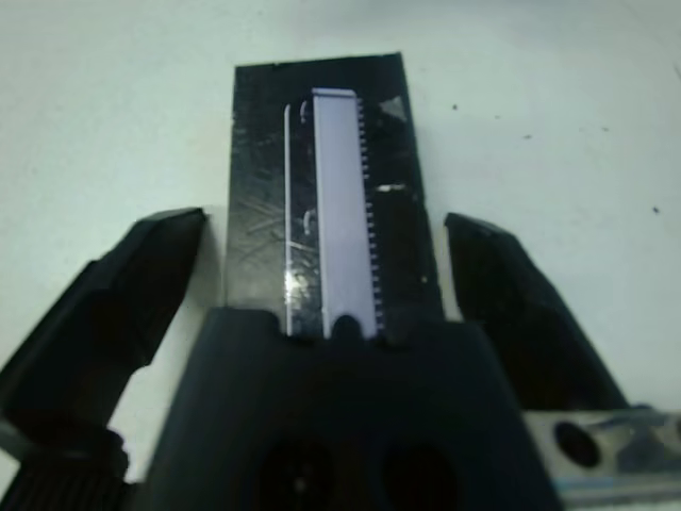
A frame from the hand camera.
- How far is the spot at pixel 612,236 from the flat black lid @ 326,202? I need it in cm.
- It's about 10.9 cm.
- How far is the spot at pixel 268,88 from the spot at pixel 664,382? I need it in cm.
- It's about 16.6 cm.
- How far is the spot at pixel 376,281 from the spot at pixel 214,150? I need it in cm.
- It's about 8.0 cm.
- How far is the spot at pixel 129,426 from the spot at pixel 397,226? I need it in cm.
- It's about 10.0 cm.
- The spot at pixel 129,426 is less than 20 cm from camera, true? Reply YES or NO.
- YES
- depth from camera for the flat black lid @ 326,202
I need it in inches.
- The flat black lid @ 326,202 sits about 3.6 in away.
